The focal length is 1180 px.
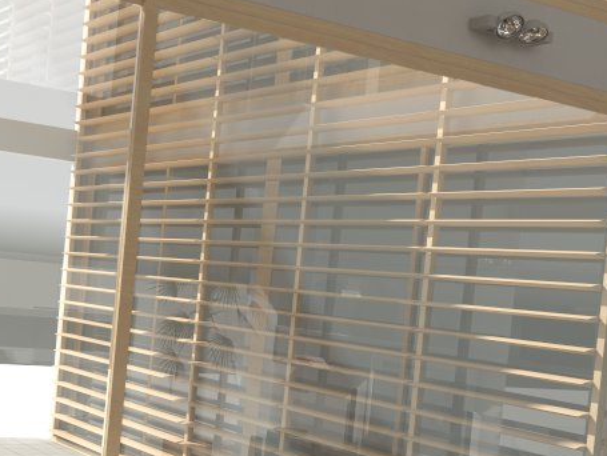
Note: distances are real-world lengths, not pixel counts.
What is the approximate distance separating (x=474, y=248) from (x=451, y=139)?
0.47 metres

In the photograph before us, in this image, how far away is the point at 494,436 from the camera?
507 centimetres

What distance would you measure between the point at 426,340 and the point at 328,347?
0.48 meters

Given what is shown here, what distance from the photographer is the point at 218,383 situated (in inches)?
171

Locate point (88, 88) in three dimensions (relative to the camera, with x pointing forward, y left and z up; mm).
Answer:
(4109, 727, 469)

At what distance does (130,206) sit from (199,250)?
12.2 inches

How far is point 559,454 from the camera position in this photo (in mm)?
5284

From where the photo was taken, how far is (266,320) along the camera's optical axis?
446 centimetres

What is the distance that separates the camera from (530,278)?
204 inches

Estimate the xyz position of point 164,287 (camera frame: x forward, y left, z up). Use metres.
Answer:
(4.23, 0.49, -0.21)

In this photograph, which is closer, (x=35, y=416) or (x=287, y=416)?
(x=35, y=416)

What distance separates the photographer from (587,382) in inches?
211

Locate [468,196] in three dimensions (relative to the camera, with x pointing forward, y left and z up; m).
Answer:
(4.98, -0.70, 0.13)

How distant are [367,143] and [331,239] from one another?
0.41 m

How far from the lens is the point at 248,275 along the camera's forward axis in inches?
174

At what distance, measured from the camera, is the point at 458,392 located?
16.3ft

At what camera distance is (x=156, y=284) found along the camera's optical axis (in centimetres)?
422

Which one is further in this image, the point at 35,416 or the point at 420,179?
the point at 420,179

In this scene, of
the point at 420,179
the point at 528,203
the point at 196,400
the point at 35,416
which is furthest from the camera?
the point at 528,203

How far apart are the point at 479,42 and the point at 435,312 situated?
1144 millimetres

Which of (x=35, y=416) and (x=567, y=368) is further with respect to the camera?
(x=567, y=368)

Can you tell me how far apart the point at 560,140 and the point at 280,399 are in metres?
1.78

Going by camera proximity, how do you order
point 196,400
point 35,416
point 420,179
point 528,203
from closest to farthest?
1. point 35,416
2. point 196,400
3. point 420,179
4. point 528,203
